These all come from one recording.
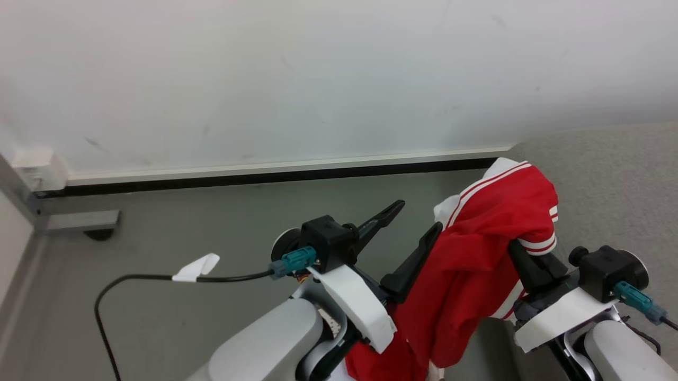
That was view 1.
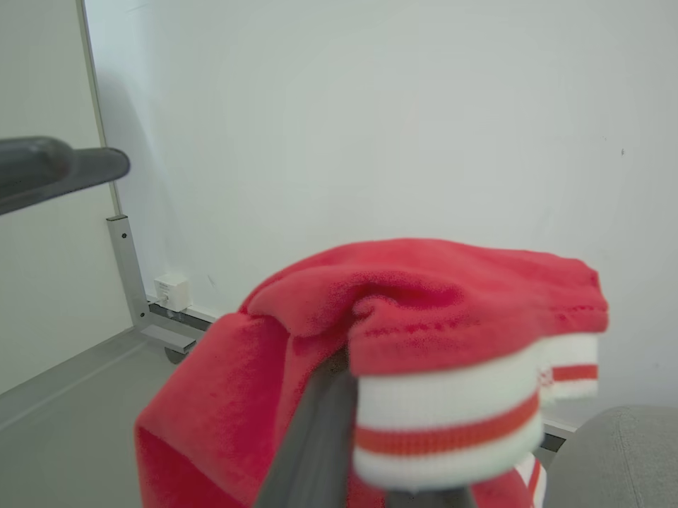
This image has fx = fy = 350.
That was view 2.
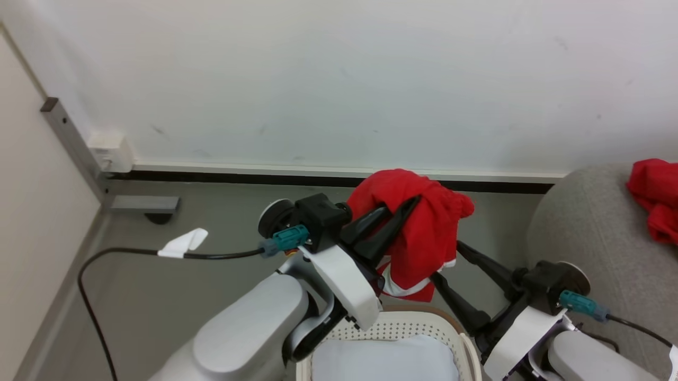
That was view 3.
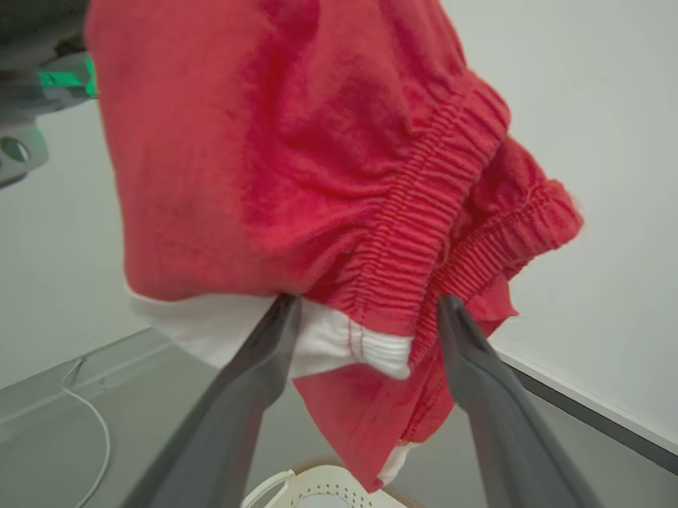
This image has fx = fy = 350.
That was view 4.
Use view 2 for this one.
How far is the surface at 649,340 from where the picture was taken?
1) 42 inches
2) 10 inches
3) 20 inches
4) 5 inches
3)
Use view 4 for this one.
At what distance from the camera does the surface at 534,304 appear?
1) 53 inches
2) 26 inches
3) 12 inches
2)
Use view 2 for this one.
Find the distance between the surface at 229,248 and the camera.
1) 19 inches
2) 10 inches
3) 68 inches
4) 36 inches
4)
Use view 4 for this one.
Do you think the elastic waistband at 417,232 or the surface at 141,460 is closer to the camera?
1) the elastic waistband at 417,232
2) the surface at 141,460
1)
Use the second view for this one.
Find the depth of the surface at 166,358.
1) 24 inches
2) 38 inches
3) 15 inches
2)
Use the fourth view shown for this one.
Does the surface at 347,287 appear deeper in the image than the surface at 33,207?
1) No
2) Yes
1)
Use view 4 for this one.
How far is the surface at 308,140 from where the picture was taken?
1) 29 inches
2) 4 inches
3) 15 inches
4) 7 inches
2)
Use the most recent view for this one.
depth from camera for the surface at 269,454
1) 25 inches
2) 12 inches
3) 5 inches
1)
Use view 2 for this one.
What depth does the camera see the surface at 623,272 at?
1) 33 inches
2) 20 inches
2)
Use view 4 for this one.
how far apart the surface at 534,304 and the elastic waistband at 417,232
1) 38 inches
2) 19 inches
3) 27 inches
3)
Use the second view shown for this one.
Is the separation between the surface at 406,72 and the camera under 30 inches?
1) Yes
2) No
1)
